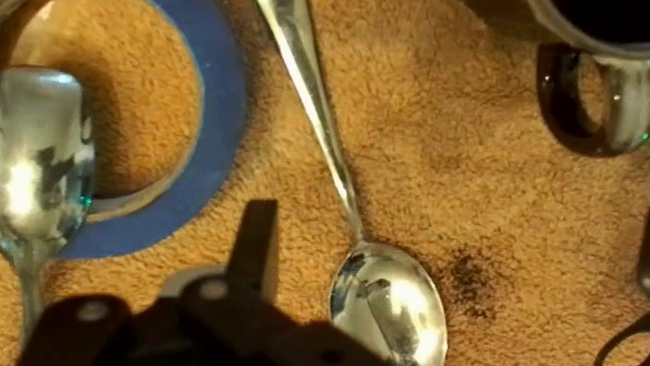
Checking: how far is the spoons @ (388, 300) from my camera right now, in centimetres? 26.4 cm
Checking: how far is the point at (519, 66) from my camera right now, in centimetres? 25.9 cm
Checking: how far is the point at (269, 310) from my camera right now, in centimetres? 11.2 cm
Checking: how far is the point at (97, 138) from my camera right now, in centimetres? 24.7 cm
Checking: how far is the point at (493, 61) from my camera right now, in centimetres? 25.8 cm
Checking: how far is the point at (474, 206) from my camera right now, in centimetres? 27.3 cm
